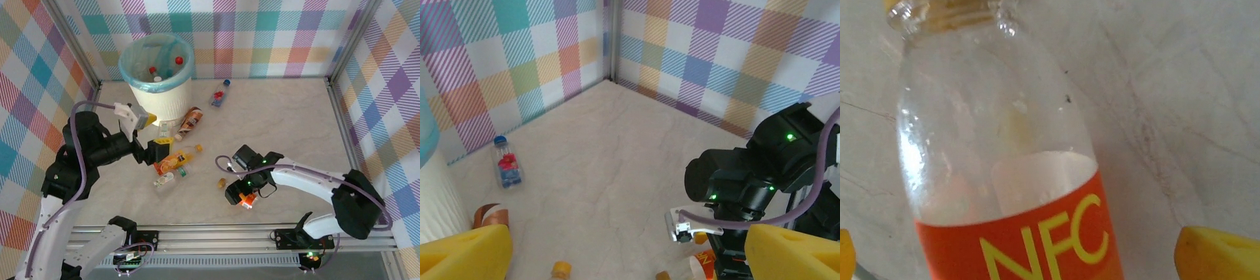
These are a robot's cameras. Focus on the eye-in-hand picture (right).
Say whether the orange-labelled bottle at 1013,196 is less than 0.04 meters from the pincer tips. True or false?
True
